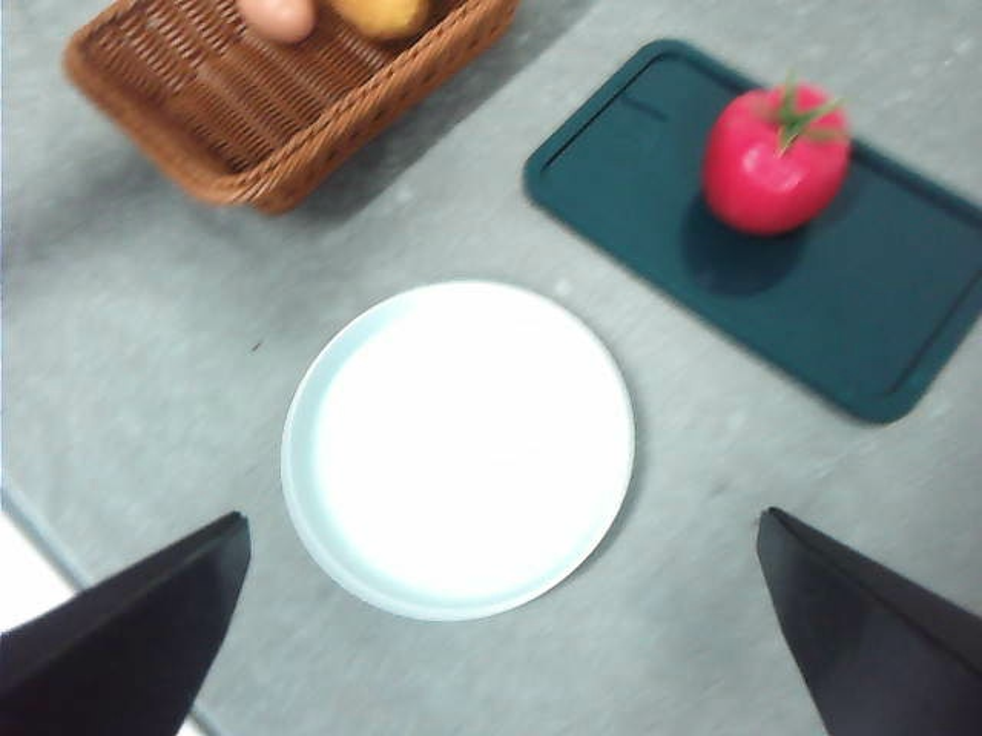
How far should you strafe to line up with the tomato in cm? right 14.2 cm
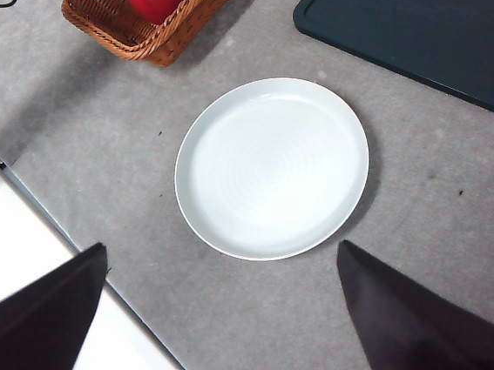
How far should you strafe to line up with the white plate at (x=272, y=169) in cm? right 4.8 cm
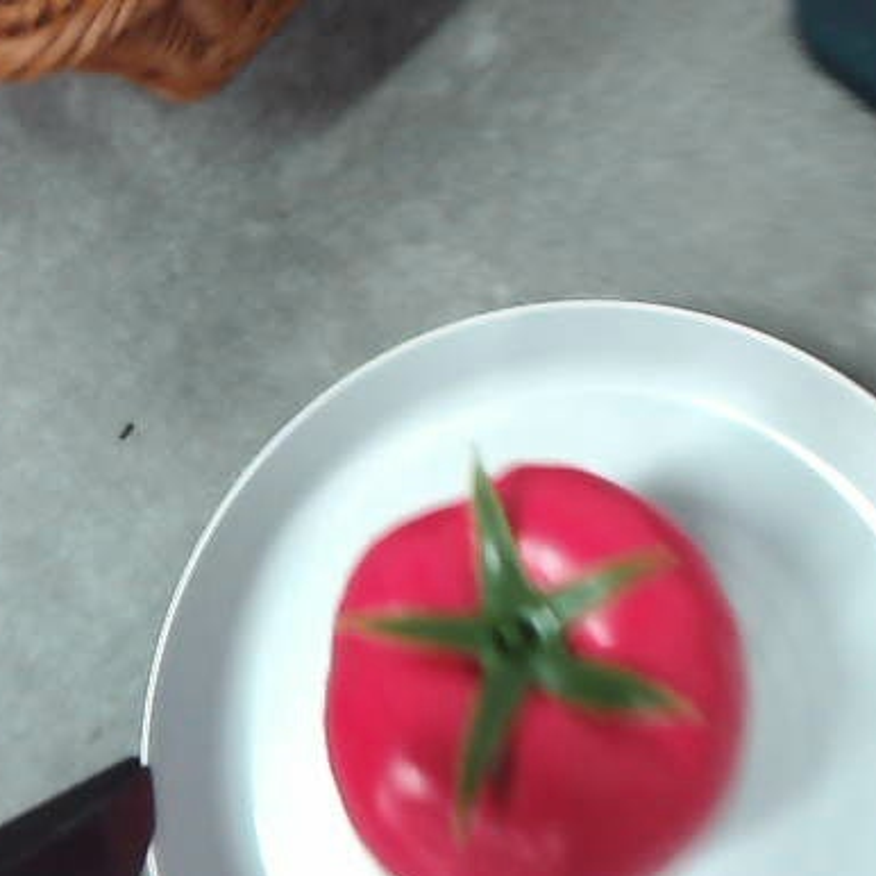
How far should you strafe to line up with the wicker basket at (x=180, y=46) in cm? left 8.8 cm
